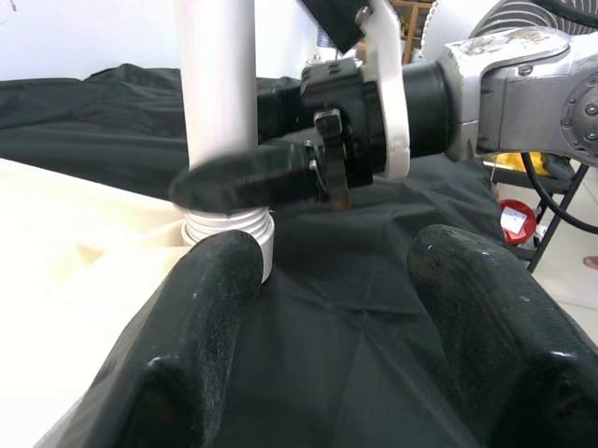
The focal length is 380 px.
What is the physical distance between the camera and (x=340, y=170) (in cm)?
16.6

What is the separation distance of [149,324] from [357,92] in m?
0.135

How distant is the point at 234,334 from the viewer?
0.079 m

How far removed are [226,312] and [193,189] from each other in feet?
0.360

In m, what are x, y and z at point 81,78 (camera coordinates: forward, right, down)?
(0.691, -0.407, -0.264)

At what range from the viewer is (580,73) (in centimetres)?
15.9

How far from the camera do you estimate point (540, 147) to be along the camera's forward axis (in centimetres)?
17.7

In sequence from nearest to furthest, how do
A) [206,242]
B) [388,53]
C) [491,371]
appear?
[491,371] < [206,242] < [388,53]

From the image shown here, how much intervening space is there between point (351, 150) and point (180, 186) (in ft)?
0.263

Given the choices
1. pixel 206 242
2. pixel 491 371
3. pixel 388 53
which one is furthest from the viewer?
pixel 388 53

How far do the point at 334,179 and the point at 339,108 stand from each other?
0.101 ft

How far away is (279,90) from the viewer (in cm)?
19.5

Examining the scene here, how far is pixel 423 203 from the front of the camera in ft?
1.047

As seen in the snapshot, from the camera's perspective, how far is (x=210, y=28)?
0.157 m

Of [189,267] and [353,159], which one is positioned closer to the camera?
[189,267]

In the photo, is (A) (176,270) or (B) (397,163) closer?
(A) (176,270)

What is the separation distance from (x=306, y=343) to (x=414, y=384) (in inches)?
2.33

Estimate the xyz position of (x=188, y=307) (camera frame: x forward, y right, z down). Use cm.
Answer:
(6.3, -1.9, 1.4)

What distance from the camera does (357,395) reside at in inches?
7.28

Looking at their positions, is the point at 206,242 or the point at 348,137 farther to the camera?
the point at 348,137

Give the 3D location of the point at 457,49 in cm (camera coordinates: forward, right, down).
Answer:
(17.0, 7.0, -7.8)

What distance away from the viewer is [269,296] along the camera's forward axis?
0.763 ft
